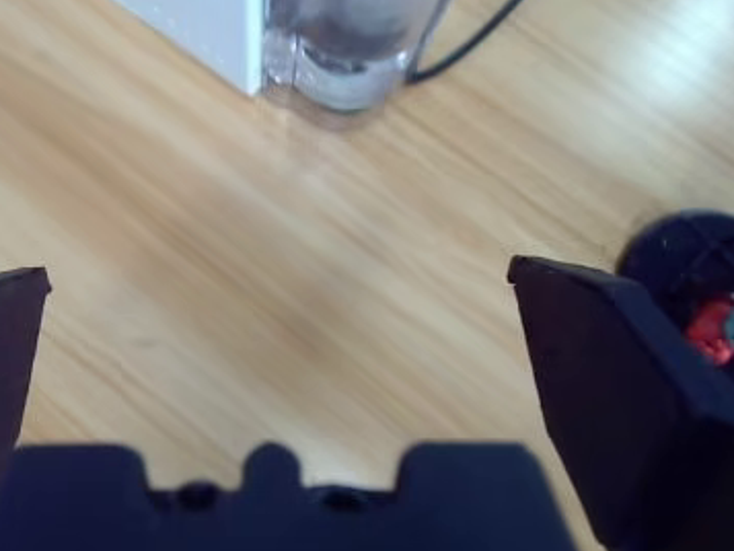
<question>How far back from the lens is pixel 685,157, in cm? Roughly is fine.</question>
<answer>40 cm</answer>
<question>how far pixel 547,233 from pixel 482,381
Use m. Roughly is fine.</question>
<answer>0.10 m</answer>
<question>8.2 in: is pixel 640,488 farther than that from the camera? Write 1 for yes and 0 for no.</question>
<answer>0</answer>
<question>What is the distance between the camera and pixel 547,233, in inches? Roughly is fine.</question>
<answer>15 in</answer>
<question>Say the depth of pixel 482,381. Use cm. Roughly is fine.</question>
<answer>35 cm</answer>
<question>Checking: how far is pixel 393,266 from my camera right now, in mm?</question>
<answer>353 mm</answer>
